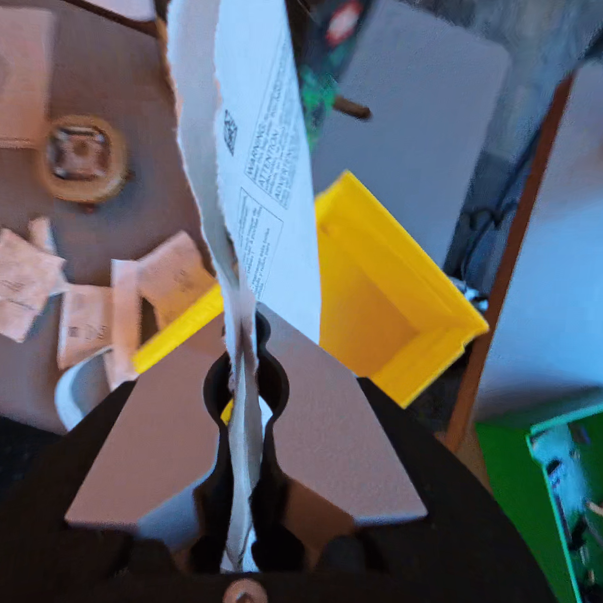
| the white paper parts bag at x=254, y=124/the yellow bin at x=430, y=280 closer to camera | the white paper parts bag |
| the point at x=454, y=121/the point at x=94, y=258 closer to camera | the point at x=94, y=258 |
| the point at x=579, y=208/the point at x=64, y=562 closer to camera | the point at x=64, y=562 |
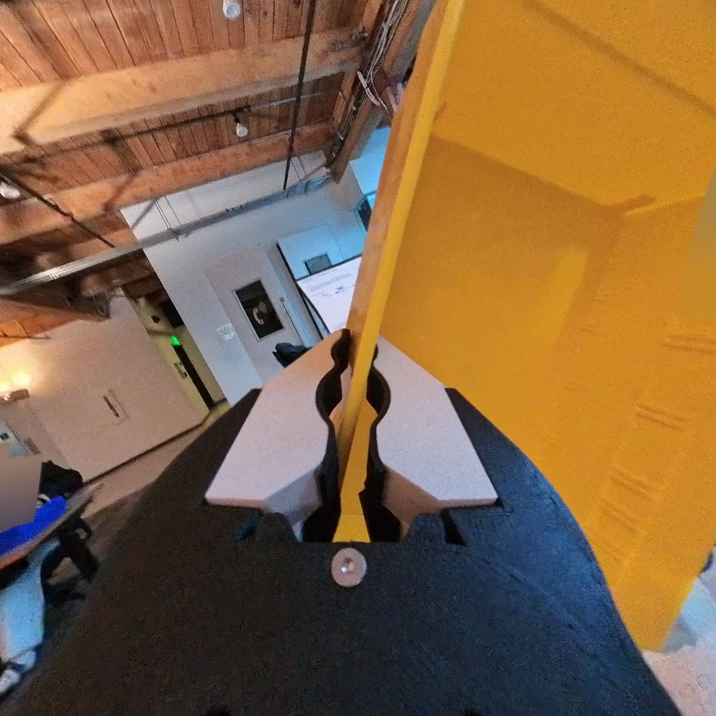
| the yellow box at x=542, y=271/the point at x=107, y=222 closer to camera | the yellow box at x=542, y=271 |
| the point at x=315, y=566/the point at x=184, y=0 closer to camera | the point at x=315, y=566 |
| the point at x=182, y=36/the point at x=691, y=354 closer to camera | the point at x=691, y=354 |
